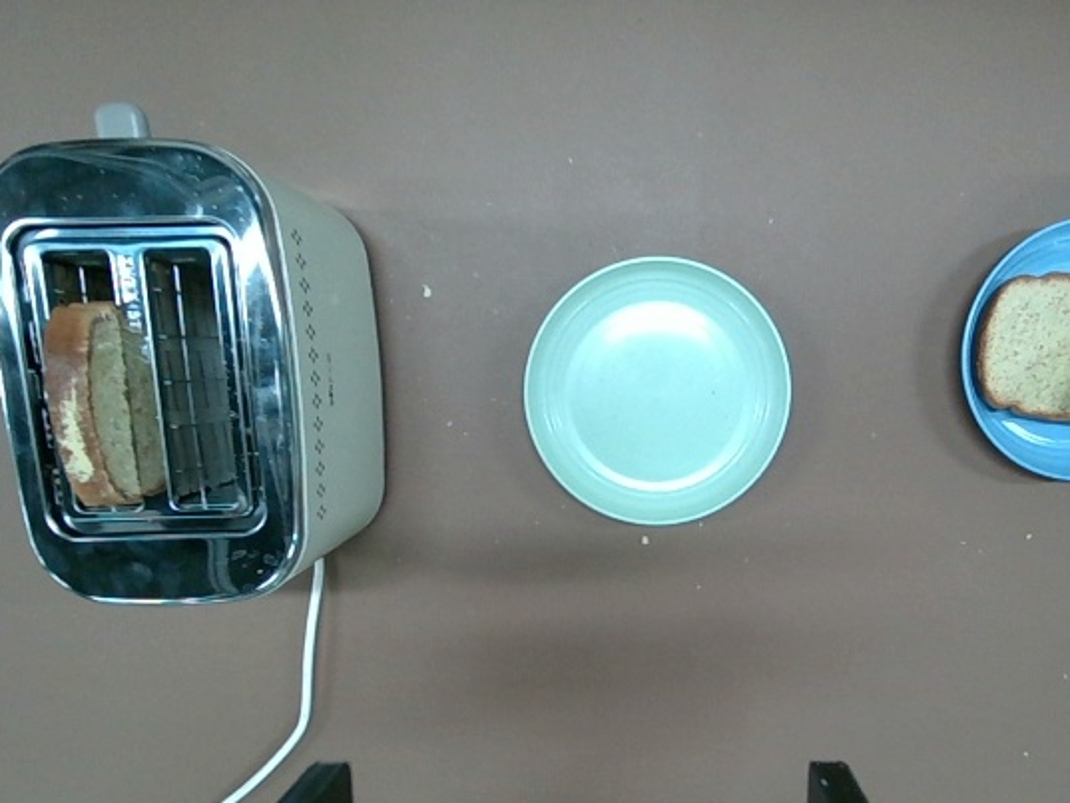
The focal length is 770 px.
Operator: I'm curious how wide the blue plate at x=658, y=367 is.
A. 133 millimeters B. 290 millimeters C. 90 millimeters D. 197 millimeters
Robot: D
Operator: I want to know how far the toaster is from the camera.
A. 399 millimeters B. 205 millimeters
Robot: A
